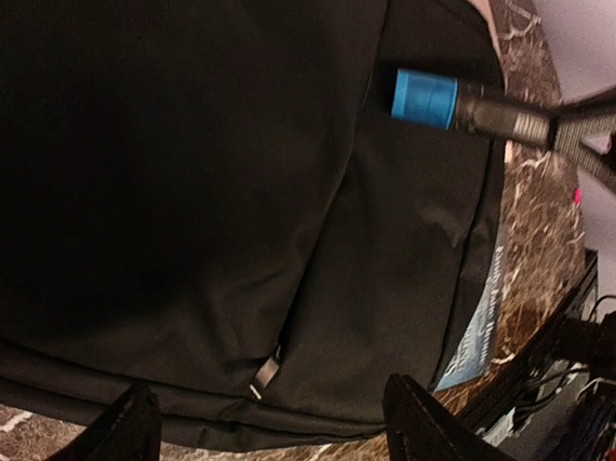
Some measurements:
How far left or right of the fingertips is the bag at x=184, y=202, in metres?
0.034 metres to the left

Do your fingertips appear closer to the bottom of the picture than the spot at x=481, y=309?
yes

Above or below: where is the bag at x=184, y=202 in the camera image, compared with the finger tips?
above

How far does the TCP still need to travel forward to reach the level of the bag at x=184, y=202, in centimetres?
6.7 centimetres

